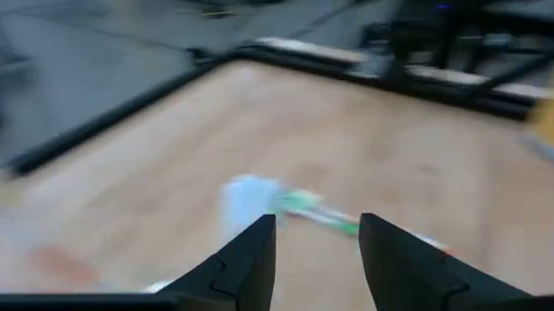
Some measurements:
Question: Is it point 147,9 or point 324,70 that's farther from the camera?
Answer: point 147,9

Question: Depth comparison between point 283,197 and point 544,44: which is farther?
Answer: point 544,44

Question: Between point 147,9 and point 324,70, what's the distance? Roughly is fine.
Answer: approximately 454 cm

Question: From this vantage point, how far off is point 354,98? Roughly is fine.
Answer: approximately 62 cm

Question: Is point 368,27 more remote from the camera than point 131,112?
Answer: yes

Question: Measure how far point 354,98 and point 131,112 are from each other. Roughly is fine.
Answer: approximately 40 cm

